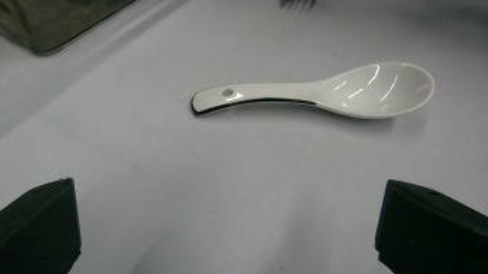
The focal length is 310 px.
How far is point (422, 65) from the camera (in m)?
0.220
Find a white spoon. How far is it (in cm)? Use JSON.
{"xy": [380, 91], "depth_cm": 17.9}
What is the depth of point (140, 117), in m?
0.169
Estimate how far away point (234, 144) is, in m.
0.163
